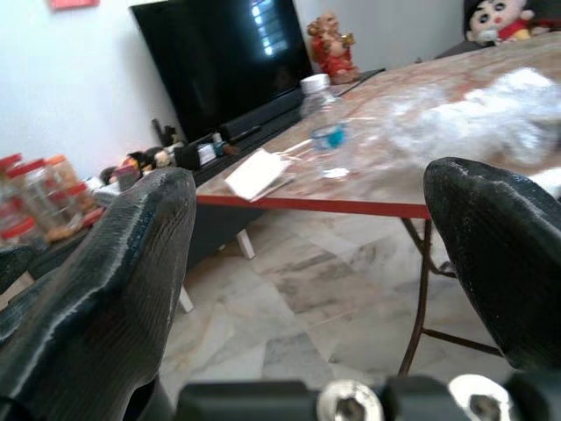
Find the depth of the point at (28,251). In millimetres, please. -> approximately 232 mm
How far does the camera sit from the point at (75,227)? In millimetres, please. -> approximately 1154 mm
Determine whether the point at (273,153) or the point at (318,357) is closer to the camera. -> the point at (273,153)
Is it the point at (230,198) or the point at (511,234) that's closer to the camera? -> the point at (511,234)
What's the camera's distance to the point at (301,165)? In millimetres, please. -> approximately 576 mm
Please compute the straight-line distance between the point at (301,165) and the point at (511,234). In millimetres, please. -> approximately 517 mm
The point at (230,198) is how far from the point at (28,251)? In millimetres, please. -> approximately 351 mm
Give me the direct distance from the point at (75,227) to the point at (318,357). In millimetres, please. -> approximately 894 mm
